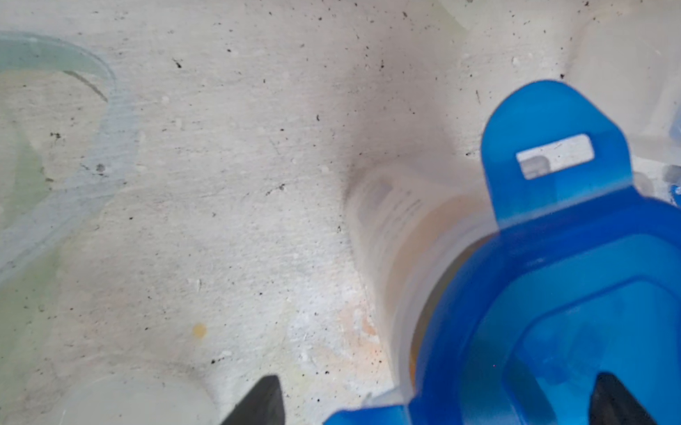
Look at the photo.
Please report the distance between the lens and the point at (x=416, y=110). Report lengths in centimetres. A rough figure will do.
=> 23 centimetres
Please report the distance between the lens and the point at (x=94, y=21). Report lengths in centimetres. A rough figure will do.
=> 21 centimetres
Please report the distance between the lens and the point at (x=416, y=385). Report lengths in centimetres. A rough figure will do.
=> 10 centimetres
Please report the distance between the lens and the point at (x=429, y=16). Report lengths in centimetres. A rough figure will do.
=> 22 centimetres
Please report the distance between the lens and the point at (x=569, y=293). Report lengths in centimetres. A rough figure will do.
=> 9 centimetres
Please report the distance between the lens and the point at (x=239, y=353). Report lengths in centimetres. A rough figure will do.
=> 25 centimetres
